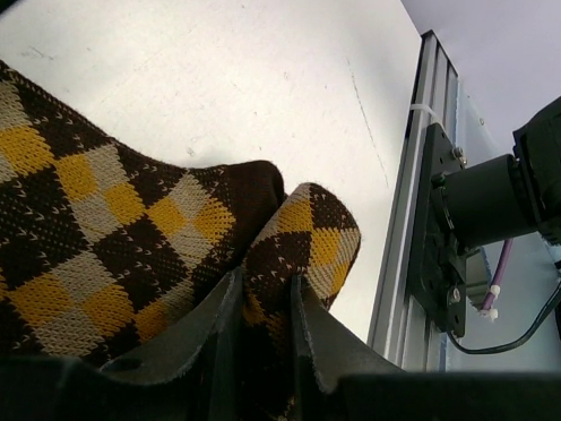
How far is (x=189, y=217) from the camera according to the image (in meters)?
0.153

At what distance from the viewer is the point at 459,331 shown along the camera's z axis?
0.306 m

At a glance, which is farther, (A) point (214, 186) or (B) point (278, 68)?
(B) point (278, 68)

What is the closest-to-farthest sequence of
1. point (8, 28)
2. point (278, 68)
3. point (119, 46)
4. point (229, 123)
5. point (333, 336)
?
point (333, 336) < point (8, 28) < point (119, 46) < point (229, 123) < point (278, 68)

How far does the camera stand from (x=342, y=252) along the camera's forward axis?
154mm

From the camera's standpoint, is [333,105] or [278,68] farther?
[333,105]

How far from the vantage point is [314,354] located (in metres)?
0.080

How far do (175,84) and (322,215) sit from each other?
8.5 cm

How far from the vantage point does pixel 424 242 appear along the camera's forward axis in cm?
30.2

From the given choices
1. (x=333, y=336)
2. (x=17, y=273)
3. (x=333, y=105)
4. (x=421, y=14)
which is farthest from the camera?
(x=421, y=14)

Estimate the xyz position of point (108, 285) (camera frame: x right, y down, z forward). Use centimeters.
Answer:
(-4.9, 2.2, 12.6)

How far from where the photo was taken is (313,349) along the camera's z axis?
83 millimetres

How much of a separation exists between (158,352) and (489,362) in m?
0.352

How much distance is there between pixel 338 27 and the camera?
0.336m

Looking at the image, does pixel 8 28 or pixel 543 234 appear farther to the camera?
pixel 543 234

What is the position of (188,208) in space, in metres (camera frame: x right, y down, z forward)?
(-0.032, 0.000, 0.155)

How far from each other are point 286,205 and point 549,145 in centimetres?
22.1

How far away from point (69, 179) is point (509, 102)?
0.597 metres

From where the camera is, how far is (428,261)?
0.296 meters

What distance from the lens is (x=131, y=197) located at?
14.4 centimetres

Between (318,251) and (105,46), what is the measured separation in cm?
10.6

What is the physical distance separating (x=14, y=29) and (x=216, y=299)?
0.104 m

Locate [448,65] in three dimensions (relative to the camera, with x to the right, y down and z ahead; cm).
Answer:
(21.4, -18.5, 56.8)
